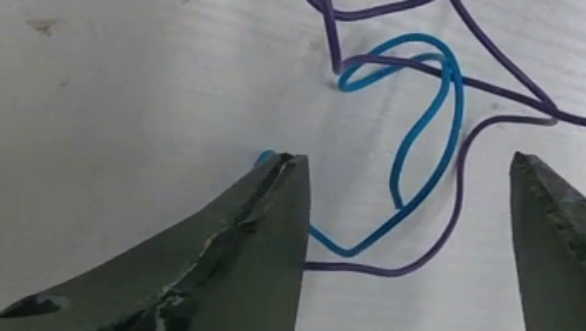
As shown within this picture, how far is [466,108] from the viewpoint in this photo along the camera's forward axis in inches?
7.50

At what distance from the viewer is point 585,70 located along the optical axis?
0.196 m

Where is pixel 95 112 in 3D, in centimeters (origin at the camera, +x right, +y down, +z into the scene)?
(-4.4, -1.2, 17.0)

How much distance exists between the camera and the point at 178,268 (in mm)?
91

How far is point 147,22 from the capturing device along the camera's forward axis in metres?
0.167

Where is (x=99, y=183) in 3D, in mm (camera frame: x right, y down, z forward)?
(-43, 4, 174)

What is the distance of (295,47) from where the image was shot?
0.176m

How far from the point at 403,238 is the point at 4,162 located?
0.323 feet

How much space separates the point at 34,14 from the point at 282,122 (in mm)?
60

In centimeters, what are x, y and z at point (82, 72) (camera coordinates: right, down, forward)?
(-4.6, -2.1, 16.7)

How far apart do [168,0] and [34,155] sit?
0.147 feet

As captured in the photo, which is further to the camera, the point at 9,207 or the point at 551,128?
the point at 551,128

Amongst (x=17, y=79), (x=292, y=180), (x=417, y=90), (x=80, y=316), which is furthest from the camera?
(x=417, y=90)

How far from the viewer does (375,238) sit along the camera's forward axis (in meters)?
0.194

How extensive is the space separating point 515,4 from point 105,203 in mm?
115

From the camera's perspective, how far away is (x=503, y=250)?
0.205 m

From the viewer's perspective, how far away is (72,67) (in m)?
0.166

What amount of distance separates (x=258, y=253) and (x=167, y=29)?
3.15 inches

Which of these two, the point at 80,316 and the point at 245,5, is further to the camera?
the point at 245,5

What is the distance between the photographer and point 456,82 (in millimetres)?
188

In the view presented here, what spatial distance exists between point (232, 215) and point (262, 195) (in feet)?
0.034

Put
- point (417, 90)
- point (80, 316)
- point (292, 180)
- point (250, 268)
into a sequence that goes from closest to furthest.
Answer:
point (80, 316), point (250, 268), point (292, 180), point (417, 90)

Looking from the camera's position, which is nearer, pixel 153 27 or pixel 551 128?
pixel 153 27
